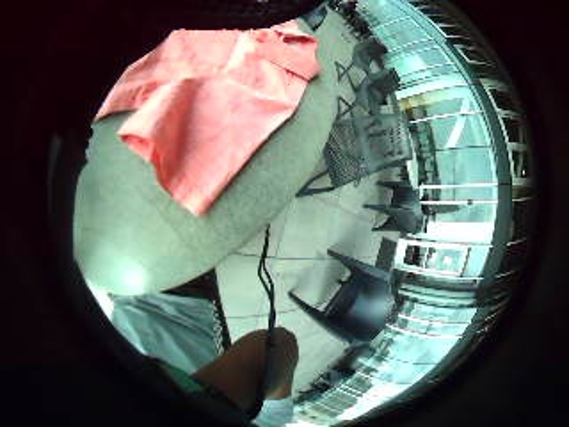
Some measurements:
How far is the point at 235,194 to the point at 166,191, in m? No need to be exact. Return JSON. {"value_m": 0.07}
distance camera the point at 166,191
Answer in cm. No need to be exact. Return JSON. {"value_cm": 11}
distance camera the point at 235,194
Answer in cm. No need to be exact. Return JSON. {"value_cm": 15}
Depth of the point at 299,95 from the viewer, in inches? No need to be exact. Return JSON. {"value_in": 7}
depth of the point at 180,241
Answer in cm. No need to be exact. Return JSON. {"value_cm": 12}
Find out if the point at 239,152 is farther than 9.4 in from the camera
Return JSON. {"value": false}
